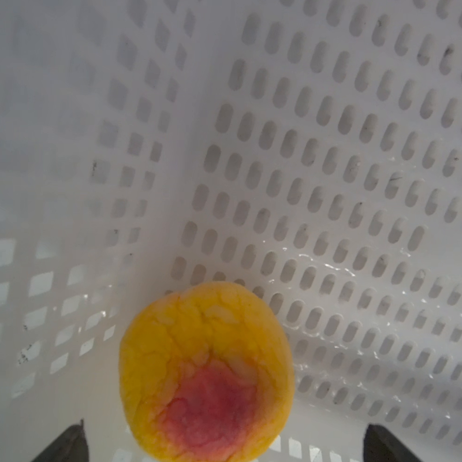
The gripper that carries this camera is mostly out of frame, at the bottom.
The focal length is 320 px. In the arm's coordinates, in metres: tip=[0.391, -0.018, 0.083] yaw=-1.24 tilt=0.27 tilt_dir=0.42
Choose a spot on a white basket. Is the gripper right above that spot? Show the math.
White basket: at (409, 158)
Going straight down, the gripper lands at: (228, 349)
Error right in the image: about 0.078 m
Error up in the image: about 0.084 m
Image right, in the arm's axes = (cos(yaw), sin(yaw)) = (cos(-1.24), sin(-1.24)) = (0.325, -0.946)
Image up, in the arm's axes = (-sin(yaw), cos(yaw)) = (0.946, 0.325)
Move = error right * image right + error up * image up = 0.078 * (0.325, -0.946) + 0.084 * (0.946, 0.325) = (0.105, -0.046) m
Target = tip + move = (0.391, -0.018) + (0.105, -0.046) = (0.496, -0.064) m
Length of the move = sqrt(0.105^2 + (-0.046)^2) = 0.115 m
Lined up (within 0.02 m)? 0.115 >= 0.02, so no
